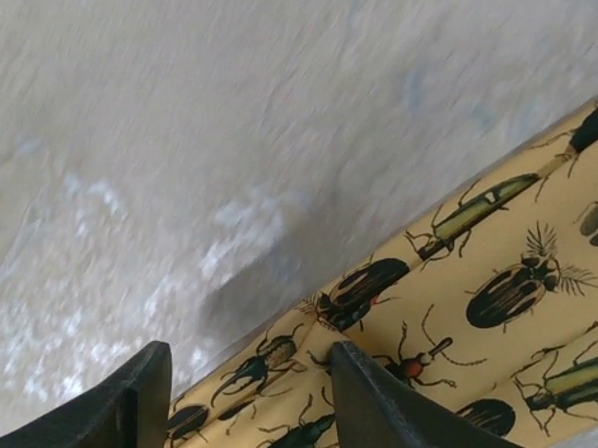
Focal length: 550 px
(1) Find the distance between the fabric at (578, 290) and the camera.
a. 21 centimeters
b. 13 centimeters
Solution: b
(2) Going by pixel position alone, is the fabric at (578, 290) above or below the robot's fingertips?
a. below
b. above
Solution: b
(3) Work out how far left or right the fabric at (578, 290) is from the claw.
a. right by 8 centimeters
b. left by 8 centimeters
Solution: a
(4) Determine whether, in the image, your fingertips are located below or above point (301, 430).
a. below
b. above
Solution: b
